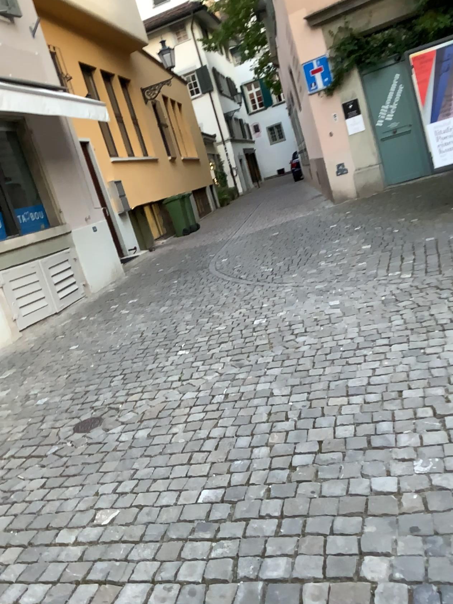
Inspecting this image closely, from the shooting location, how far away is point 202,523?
2278mm

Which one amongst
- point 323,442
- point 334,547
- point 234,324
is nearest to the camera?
point 334,547

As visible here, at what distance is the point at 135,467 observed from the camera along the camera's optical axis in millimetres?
2855

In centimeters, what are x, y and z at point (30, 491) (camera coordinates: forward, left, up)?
(290, 99, -96)

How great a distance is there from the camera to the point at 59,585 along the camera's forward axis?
211 centimetres

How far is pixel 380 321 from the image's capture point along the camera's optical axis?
3.96 meters

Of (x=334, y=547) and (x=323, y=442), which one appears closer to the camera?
(x=334, y=547)

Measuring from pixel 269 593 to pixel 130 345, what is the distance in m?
3.30

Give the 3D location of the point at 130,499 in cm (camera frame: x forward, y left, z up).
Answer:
(257, 43, -89)

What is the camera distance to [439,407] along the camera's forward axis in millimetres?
2673

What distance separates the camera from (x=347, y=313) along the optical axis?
431cm

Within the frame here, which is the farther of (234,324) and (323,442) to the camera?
(234,324)

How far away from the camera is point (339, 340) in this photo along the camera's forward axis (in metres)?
3.82

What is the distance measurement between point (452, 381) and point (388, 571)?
1.33 meters

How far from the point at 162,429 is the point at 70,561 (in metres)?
1.04

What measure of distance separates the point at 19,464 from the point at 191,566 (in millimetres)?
1612

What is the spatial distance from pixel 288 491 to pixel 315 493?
12 centimetres

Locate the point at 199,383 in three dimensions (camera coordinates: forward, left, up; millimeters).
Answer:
(3704, 173, -528)

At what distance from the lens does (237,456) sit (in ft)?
8.90

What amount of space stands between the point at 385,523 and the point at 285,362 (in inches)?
68.5

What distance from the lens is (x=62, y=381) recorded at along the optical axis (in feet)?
14.7

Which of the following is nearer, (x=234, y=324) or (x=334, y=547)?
(x=334, y=547)

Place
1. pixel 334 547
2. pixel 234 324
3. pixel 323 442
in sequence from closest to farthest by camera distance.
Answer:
1. pixel 334 547
2. pixel 323 442
3. pixel 234 324
